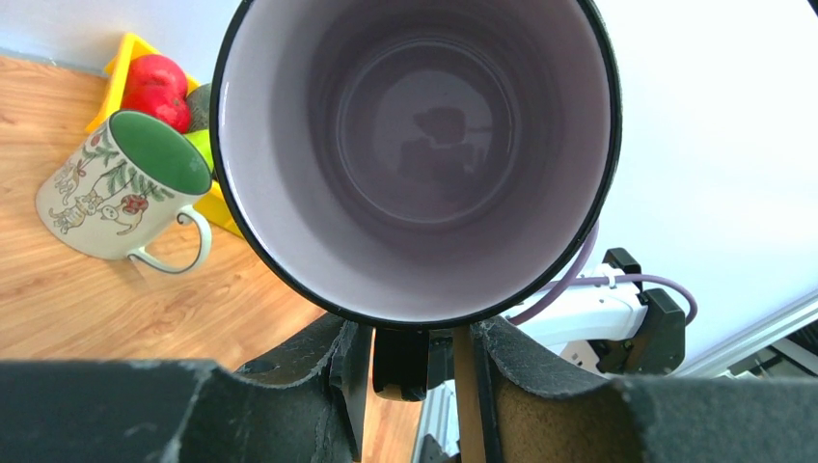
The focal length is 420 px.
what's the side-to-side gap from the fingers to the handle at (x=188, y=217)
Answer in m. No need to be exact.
0.22 m left
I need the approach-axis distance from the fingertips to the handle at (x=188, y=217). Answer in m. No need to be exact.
around 0.18 m
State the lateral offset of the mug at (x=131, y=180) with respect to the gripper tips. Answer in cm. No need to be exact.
24 cm left
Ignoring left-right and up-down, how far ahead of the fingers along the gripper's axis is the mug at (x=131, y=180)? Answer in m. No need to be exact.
around 0.18 m
